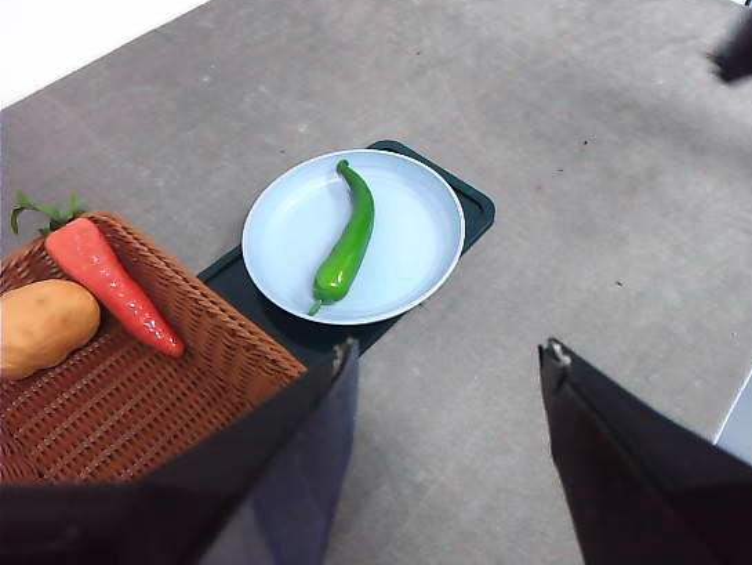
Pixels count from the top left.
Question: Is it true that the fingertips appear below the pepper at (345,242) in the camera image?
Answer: Yes

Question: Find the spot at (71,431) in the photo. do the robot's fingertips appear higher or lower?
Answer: Higher

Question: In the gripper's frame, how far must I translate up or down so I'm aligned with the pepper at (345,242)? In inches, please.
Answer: Down by 5.3 inches

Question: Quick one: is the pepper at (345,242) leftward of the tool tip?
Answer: Yes

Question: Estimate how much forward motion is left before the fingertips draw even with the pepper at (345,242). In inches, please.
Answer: About 16.4 inches

